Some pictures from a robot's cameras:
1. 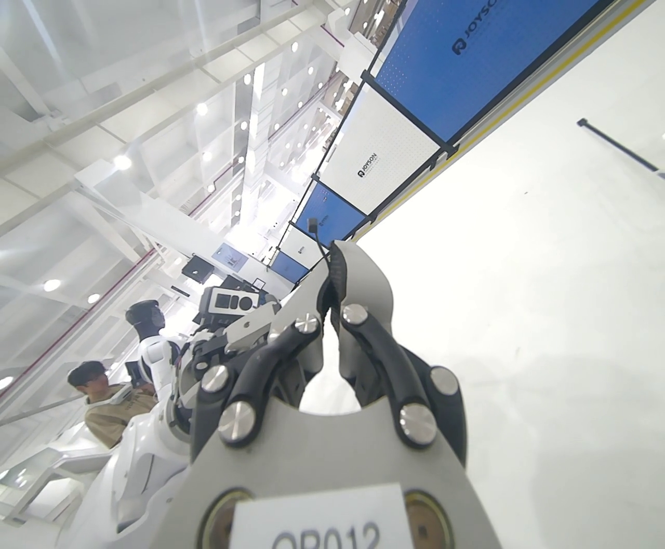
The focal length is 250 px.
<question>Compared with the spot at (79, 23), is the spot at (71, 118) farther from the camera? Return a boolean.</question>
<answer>true</answer>
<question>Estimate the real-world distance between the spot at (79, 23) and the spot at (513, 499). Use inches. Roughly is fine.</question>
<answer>approx. 305 inches</answer>
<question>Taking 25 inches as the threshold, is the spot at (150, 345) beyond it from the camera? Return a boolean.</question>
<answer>true</answer>
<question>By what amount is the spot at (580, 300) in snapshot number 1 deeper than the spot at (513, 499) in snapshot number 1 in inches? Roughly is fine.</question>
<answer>approx. 1 inch</answer>
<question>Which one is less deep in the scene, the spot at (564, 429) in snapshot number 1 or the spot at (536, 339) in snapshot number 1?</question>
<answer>the spot at (564, 429) in snapshot number 1</answer>
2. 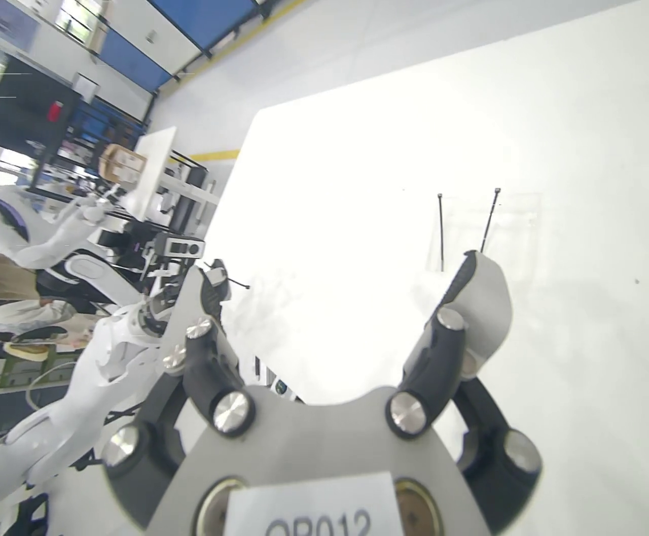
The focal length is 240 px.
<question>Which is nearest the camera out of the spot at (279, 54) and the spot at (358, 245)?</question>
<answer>the spot at (358, 245)</answer>
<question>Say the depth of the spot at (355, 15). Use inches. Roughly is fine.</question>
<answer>approx. 57 inches</answer>
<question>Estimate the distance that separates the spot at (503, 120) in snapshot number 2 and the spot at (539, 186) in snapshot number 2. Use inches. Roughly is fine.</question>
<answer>approx. 4 inches</answer>
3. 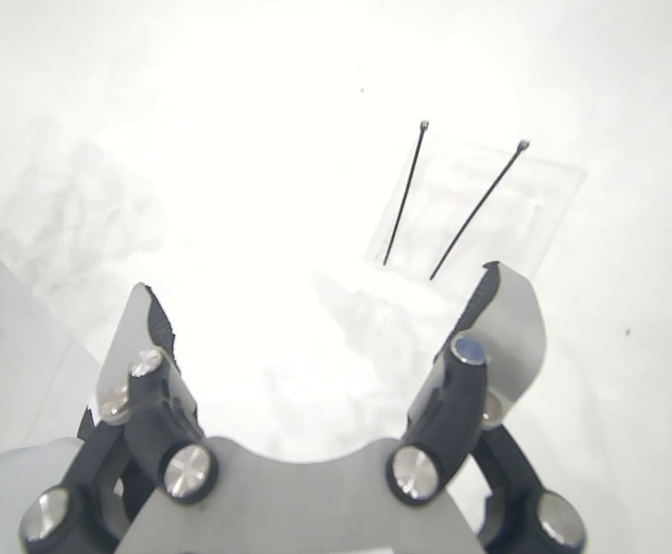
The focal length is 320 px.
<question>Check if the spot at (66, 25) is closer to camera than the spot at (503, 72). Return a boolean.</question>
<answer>false</answer>
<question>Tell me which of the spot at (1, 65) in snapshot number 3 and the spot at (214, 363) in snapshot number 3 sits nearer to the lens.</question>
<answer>the spot at (214, 363) in snapshot number 3</answer>
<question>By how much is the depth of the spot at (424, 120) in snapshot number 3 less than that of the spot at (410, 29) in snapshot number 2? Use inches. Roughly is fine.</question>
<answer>38 inches</answer>
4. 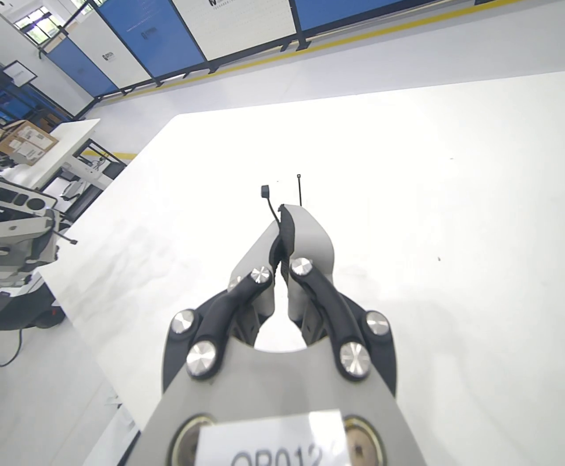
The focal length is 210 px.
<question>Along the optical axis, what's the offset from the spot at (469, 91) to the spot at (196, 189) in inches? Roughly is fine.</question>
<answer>approx. 5 inches</answer>
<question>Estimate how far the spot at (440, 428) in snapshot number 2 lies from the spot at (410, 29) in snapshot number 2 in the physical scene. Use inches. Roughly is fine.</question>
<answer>approx. 67 inches</answer>
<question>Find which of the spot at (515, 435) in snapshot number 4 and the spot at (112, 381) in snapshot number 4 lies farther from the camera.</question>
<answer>the spot at (112, 381) in snapshot number 4</answer>
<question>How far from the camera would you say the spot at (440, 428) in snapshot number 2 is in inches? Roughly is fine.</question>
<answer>approx. 10 inches</answer>
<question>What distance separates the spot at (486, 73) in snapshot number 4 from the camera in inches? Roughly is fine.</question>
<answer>approx. 42 inches</answer>
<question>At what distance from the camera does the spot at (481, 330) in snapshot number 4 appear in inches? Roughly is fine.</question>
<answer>approx. 6 inches</answer>
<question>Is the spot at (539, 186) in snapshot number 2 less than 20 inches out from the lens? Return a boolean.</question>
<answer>true</answer>
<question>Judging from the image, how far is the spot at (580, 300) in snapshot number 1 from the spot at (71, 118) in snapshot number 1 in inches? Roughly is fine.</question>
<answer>approx. 326 inches</answer>
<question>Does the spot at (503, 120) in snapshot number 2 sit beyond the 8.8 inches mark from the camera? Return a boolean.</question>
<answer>true</answer>
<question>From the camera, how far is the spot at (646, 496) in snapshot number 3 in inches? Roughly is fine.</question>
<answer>approx. 7 inches</answer>
